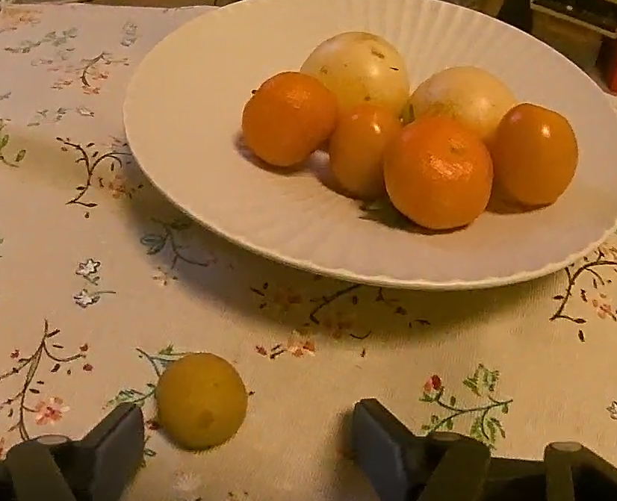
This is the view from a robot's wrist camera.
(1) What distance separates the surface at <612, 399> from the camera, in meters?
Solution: Depth: 0.163 m.
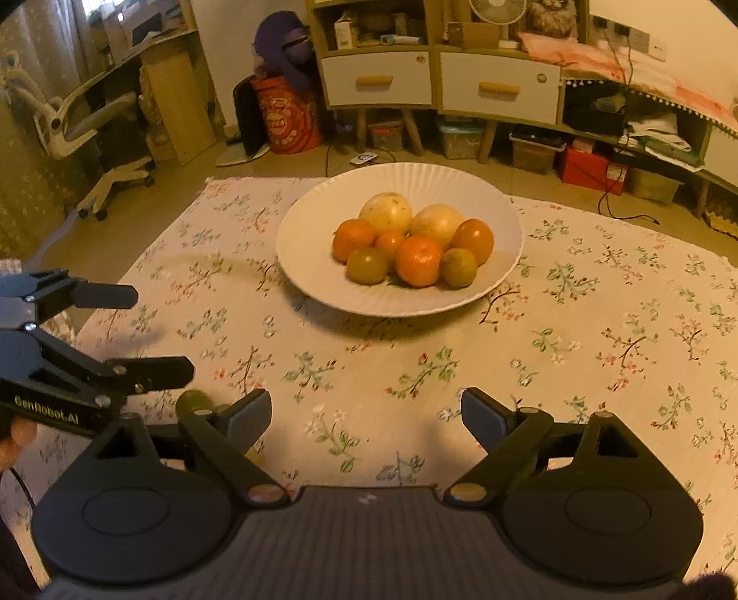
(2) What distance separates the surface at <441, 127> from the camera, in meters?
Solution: Depth: 1.007 m.
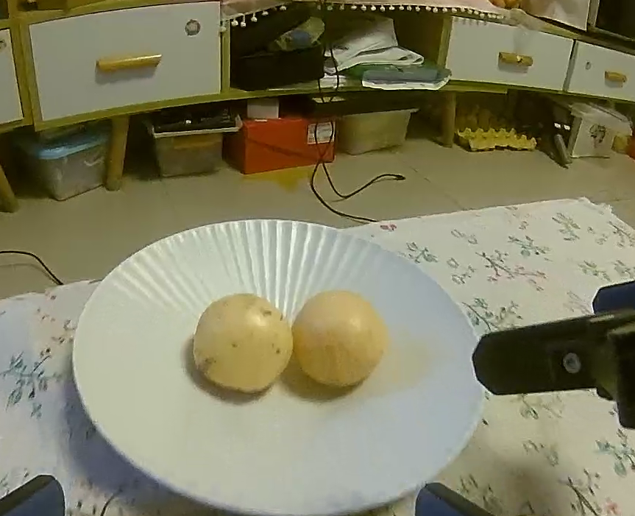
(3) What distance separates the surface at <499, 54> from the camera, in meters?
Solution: Depth: 1.315 m.
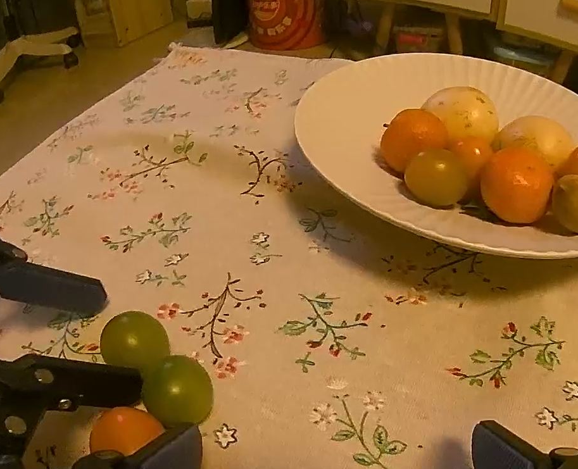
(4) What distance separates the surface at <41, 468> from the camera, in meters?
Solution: Depth: 0.161 m.
